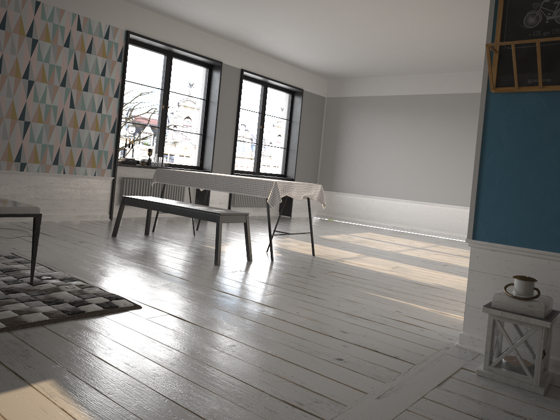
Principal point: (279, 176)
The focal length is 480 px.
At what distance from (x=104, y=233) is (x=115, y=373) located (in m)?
3.75

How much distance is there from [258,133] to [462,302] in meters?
6.08

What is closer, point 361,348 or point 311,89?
point 361,348

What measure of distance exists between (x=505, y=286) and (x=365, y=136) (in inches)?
305

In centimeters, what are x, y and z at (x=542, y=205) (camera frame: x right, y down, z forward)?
(133, 15, 246)

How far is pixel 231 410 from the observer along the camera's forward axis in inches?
67.4

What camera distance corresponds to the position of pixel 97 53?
20.9 ft

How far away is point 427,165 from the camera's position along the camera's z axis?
9048mm

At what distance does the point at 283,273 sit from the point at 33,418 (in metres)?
2.77

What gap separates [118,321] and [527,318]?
6.53 ft

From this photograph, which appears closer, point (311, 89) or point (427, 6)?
point (427, 6)

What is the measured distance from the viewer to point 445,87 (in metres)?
8.91

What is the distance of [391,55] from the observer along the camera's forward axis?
26.4 ft

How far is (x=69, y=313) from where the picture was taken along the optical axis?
253cm

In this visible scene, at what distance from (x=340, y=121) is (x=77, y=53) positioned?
5.68 m

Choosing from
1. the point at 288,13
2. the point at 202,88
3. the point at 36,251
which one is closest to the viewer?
the point at 36,251

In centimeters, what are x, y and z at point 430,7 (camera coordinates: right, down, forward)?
(179, -201, 576)

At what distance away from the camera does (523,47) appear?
2.55 metres

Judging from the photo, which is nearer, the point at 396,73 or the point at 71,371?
the point at 71,371

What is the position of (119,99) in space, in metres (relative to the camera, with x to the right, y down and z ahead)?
(-2.21, -1.06, 6.66)

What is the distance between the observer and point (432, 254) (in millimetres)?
6377

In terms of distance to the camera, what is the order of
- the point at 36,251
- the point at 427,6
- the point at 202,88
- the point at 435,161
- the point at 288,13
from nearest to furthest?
the point at 36,251 → the point at 427,6 → the point at 288,13 → the point at 202,88 → the point at 435,161

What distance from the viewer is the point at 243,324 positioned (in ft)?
8.88
